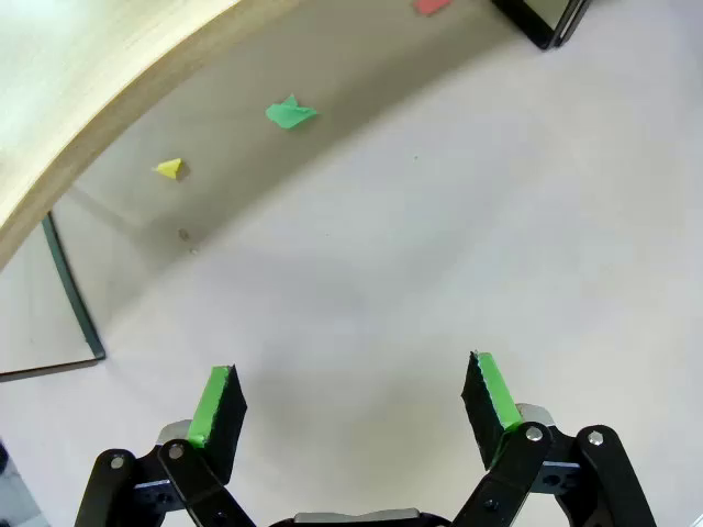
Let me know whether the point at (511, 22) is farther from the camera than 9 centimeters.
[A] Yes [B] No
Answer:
[A] Yes
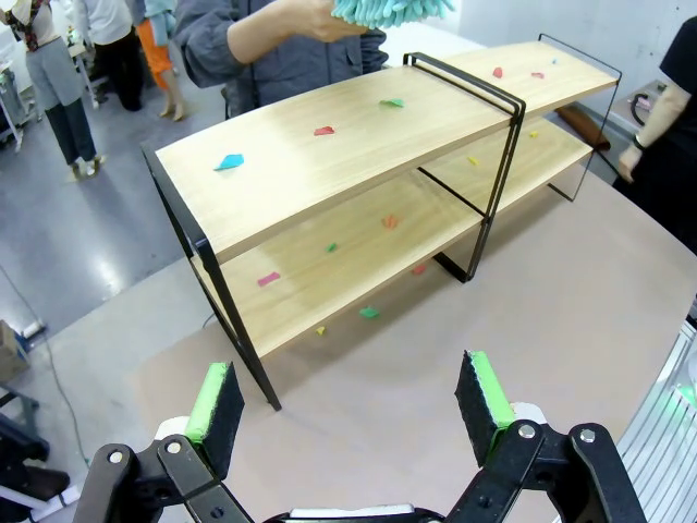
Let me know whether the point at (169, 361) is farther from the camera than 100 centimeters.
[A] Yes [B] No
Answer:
[B] No
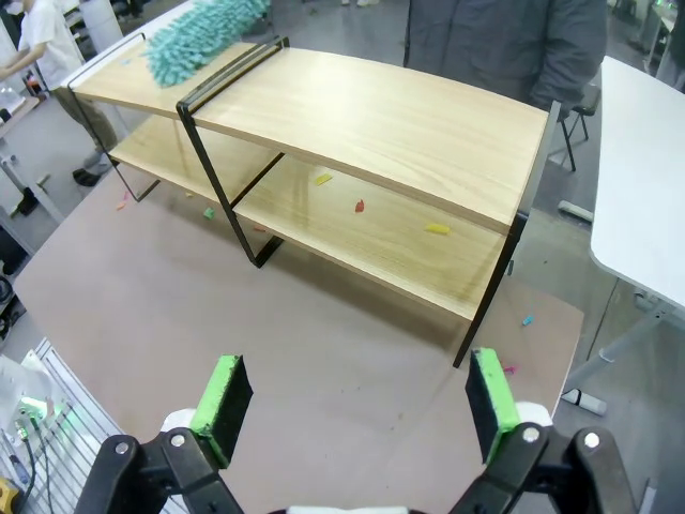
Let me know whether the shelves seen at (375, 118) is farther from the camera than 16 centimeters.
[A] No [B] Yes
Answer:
[B] Yes
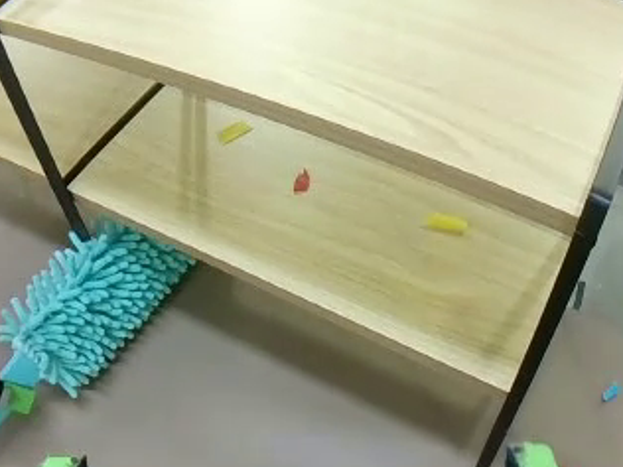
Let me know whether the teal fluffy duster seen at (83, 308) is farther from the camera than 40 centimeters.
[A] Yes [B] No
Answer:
[A] Yes
